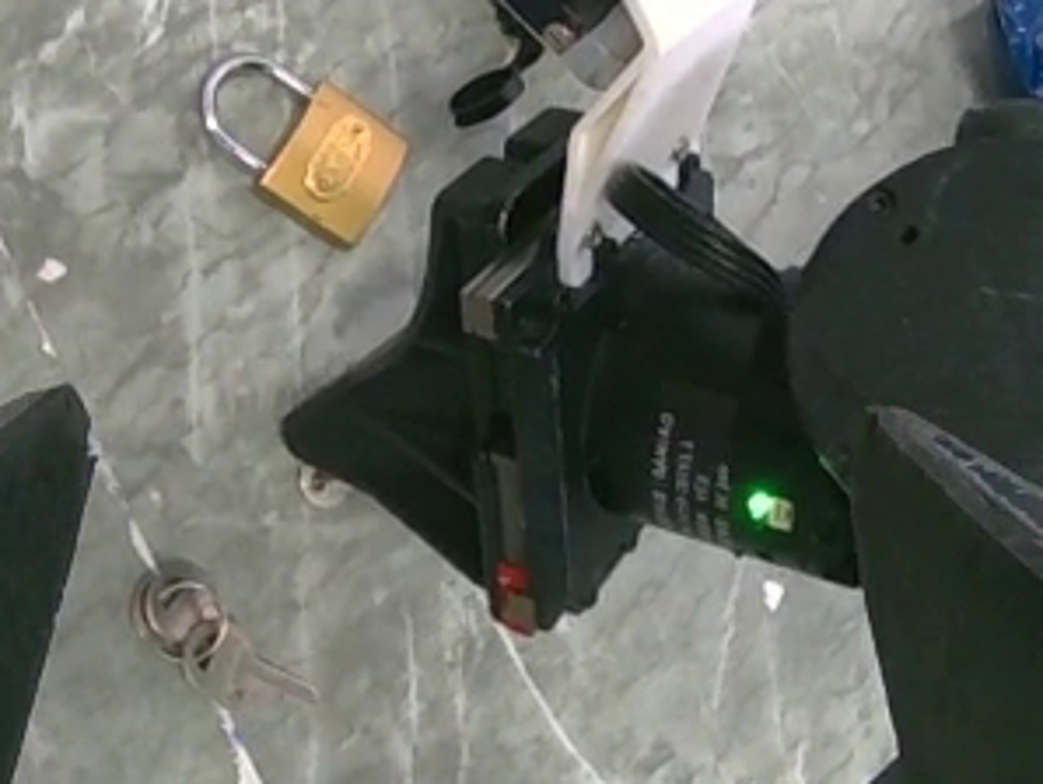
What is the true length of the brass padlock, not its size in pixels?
Somewhere around 6 cm.

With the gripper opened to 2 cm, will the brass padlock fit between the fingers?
no

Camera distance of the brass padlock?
Around 37 cm.

